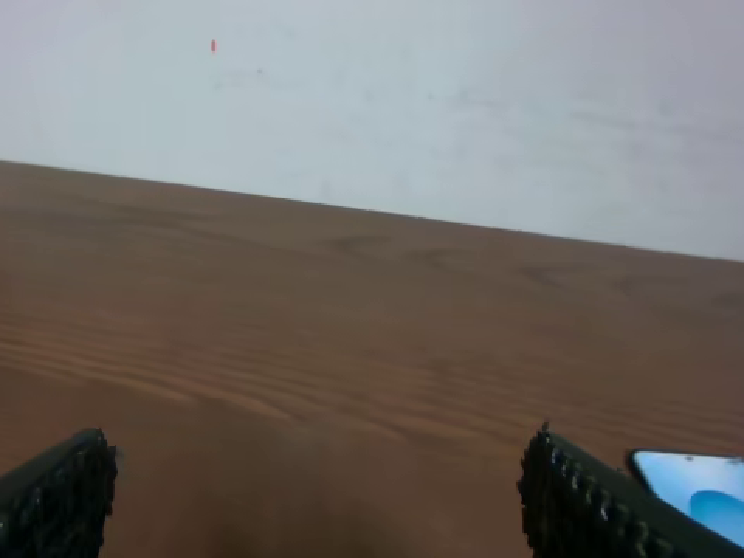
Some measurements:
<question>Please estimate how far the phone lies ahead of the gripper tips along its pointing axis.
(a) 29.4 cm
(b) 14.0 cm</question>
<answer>b</answer>
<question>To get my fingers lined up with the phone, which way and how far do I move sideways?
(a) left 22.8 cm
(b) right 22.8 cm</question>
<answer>b</answer>
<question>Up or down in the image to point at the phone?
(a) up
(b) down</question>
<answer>b</answer>
